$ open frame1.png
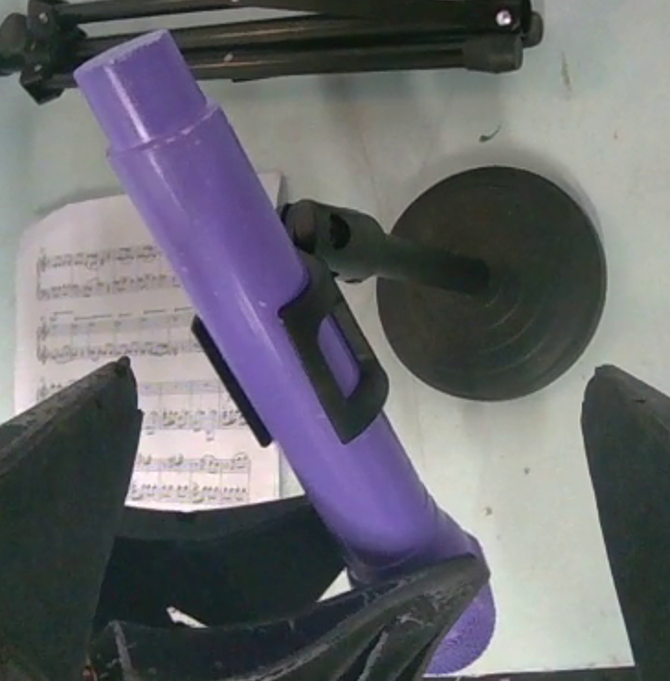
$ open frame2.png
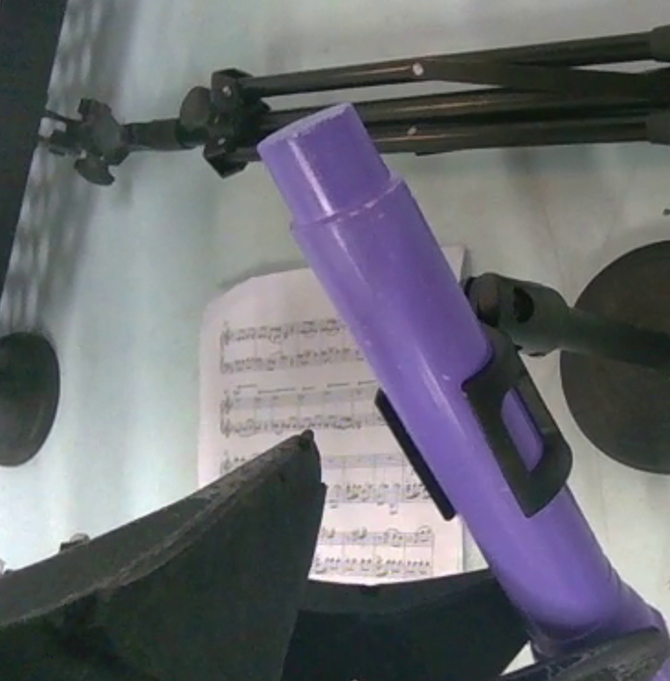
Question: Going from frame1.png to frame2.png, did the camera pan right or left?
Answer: left

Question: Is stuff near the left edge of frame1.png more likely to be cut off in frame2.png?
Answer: no

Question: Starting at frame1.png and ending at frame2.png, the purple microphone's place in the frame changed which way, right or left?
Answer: right

